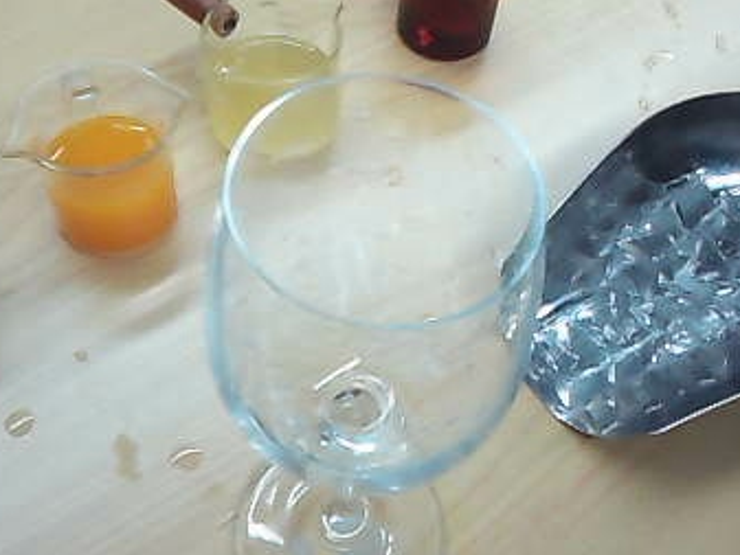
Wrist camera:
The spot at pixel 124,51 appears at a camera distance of 48.5 cm.
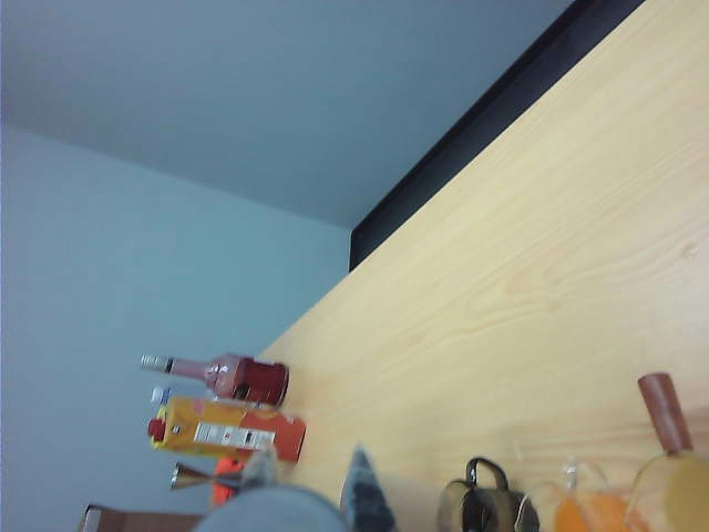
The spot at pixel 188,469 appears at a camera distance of 103.0 cm.
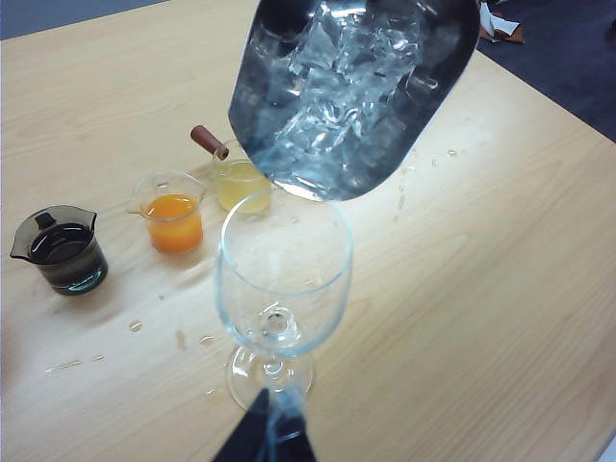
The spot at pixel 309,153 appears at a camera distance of 22.6 cm.
